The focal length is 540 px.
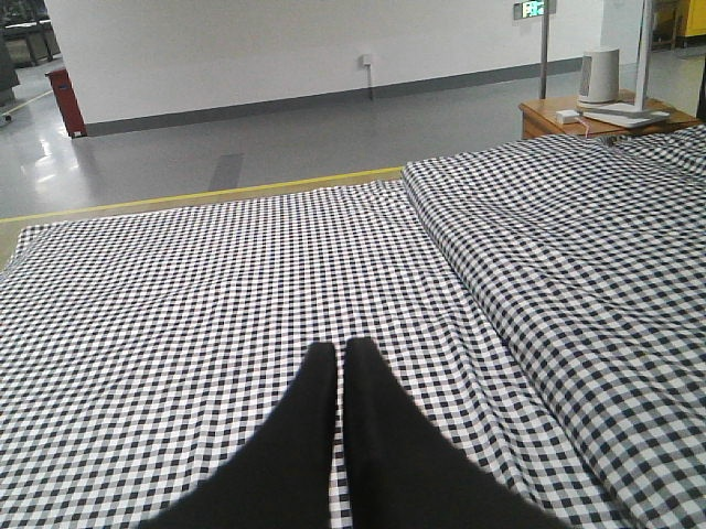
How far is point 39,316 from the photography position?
1.040 m

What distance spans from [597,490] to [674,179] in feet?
2.354

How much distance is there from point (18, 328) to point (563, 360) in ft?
3.038

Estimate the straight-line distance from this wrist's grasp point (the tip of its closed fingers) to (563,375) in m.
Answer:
0.617

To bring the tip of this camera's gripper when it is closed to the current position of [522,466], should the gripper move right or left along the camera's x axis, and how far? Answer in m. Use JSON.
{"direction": "right", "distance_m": 0.204}

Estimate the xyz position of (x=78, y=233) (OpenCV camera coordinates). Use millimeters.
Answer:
(-665, -23, 1406)

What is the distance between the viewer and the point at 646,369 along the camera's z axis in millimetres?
623

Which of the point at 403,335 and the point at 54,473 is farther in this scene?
the point at 403,335

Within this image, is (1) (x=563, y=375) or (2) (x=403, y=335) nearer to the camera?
(1) (x=563, y=375)

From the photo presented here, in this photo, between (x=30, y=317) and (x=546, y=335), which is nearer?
(x=546, y=335)

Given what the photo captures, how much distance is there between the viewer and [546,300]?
30.69 inches

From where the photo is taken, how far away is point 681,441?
535mm

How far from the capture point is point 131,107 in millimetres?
4545

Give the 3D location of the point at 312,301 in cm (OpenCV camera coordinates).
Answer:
(-4.8, 10.7, 98.0)

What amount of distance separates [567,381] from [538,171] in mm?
662

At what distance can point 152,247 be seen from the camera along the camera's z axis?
127.2cm

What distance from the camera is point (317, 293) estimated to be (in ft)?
3.290

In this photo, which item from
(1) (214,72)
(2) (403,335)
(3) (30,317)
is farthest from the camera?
(1) (214,72)

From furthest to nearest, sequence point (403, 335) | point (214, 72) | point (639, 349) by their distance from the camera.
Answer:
point (214, 72) → point (403, 335) → point (639, 349)

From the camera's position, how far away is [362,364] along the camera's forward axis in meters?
0.105

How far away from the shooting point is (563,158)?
123.6 cm

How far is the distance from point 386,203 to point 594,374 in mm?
779

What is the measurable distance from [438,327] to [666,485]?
397 mm

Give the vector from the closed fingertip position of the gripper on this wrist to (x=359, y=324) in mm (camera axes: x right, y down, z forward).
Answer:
(32, 107, 783)

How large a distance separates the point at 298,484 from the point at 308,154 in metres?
3.498

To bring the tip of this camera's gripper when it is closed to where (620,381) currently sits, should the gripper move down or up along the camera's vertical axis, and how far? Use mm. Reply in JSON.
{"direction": "down", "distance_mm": 125}

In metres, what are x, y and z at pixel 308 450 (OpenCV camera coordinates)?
(-0.004, 0.029, 0.076)
